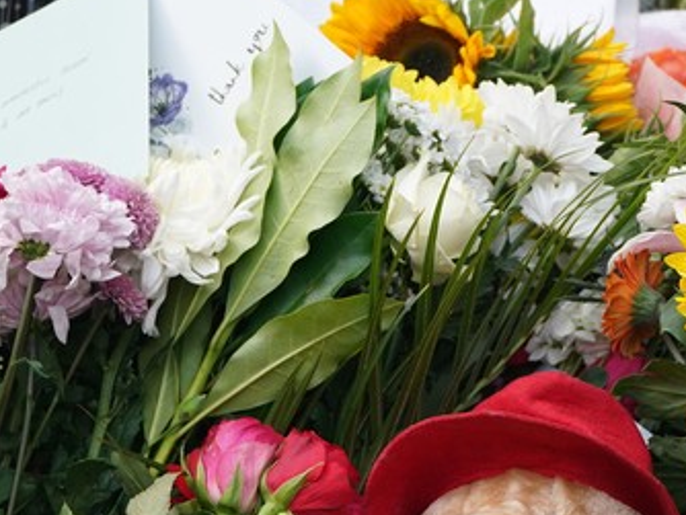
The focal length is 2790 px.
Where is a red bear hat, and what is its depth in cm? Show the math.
Position in the image: (532, 446)
Edges: (372, 470), (652, 470)
Size in the image = 652 - 372 = 280 px
Physical size: about 13.6 cm
Depth = focal length * physical size / size in the image = 2790 * 13.6 / 280 = 135.5 cm
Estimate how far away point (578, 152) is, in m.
1.488
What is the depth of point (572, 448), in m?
1.343
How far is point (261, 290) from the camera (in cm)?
142.8
